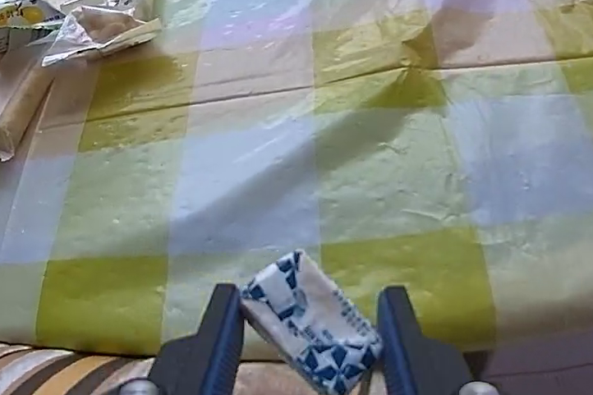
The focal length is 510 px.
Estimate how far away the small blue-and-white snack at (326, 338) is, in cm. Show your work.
True size ≈ 3.4 cm
Edges: (260, 271), (363, 376)
Apparent size = √((363 - 260)² + (376 - 271)²) = 147 px
Distance = focal length · true size / apparent size = 510 · 3.4 / 147 = 11.8 cm
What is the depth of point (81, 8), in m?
0.248
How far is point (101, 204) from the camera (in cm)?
19.9
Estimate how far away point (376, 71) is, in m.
0.214
